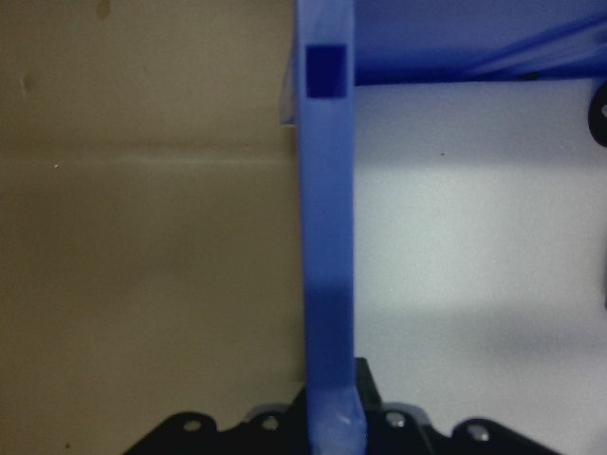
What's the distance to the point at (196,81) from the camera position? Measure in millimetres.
236 millimetres.

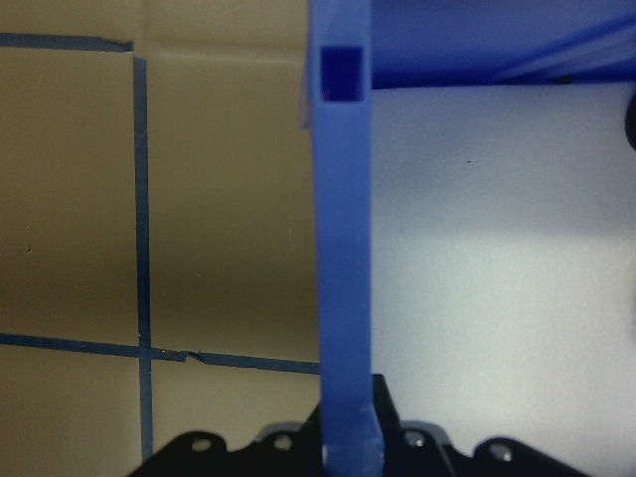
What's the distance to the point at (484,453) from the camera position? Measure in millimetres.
105 millimetres.

